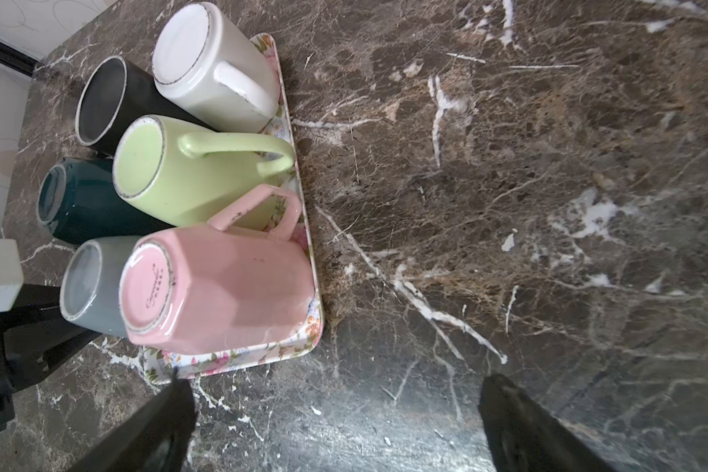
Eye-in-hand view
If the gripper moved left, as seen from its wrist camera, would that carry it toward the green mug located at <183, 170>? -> yes
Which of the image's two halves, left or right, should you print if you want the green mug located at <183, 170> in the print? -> left
